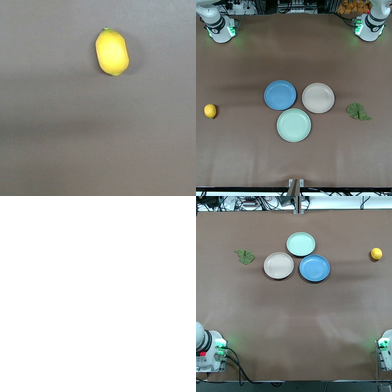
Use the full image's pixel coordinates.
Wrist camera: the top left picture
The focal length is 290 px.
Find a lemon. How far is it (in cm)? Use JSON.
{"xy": [112, 52], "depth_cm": 52.6}
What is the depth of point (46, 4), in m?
0.560
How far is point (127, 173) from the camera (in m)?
0.649
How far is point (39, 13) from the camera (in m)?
0.565
